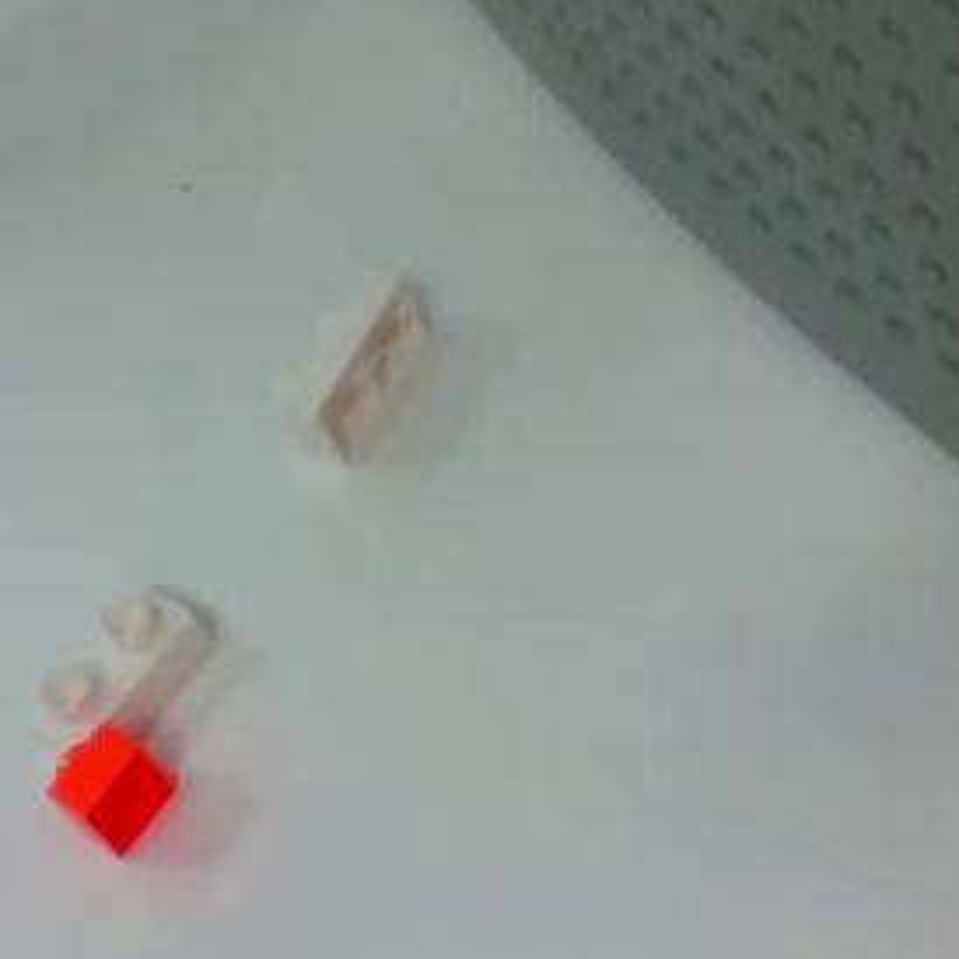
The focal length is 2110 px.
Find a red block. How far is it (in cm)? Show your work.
Position in the image: (113, 789)
Opposite edges: (70, 747), (153, 818)
Size in pixels = √((153 − 70)² + (818 − 747)²) = 109 px
True size ≈ 1.8 cm
Depth = focal length × true size / size in pixels = 2110 × 1.8 / 109 = 34.8 cm
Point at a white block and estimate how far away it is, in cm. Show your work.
Position in the image: (372, 351)
Opposite edges: (319, 449), (407, 282)
Size in pixels = √((407 − 319)² + (449 − 282)²) = 189 px
True size ≈ 3.5 cm
Depth = focal length × true size / size in pixels = 2110 × 3.5 / 189 = 39.1 cm
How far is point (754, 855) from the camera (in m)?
0.304
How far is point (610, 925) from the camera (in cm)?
30.7
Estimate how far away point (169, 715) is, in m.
0.358
